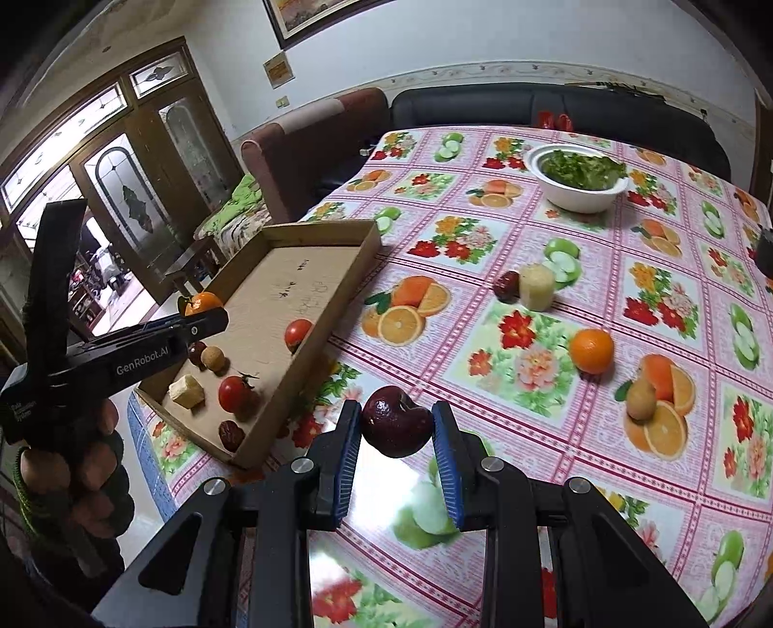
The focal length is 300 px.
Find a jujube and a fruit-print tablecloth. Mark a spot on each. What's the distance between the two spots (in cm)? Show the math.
Jujube: at (506, 286), depth ≈ 25.3 cm
Fruit-print tablecloth: at (482, 232), depth ≈ 33.2 cm
Offset across the image ≈ 7.9 cm
Depth offset = 33.2 - 25.3 = 7.9 cm
Total distance = √(offset across the image² + depth offset²) = √(7.9² + 7.9²) = 11.2 cm
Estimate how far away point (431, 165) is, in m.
0.478
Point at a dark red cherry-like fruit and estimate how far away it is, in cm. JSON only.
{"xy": [397, 425], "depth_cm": 10.9}
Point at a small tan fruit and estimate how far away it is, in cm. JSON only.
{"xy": [639, 399], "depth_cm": 14.8}
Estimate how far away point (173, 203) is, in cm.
220.1
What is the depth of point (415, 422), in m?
0.109
